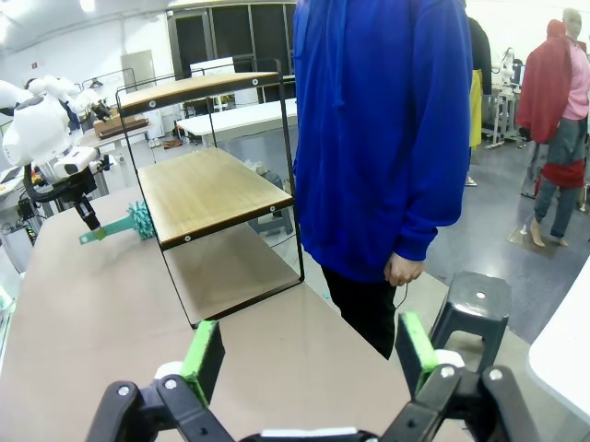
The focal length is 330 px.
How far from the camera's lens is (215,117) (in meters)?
2.151

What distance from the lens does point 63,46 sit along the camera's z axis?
404.1cm

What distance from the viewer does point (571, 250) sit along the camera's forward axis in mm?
1707

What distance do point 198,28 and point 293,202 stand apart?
7412mm

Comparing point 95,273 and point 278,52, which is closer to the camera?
point 95,273

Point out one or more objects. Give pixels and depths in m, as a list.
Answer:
- dark stool [475,308]: 1.019 m

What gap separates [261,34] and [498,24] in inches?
215.24

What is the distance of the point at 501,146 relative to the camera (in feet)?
11.839

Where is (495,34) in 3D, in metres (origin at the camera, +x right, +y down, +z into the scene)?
(3.051, -2.969, 3.776)

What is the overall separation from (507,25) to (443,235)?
410.8 cm

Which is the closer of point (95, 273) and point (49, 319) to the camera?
point (49, 319)

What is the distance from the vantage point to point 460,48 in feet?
1.365

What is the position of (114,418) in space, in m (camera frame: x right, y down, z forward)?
(-0.053, 0.055, 0.076)

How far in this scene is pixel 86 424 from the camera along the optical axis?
334 mm

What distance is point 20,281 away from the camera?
80.3cm

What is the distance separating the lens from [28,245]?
6.349 ft

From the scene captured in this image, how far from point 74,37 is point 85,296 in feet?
19.612
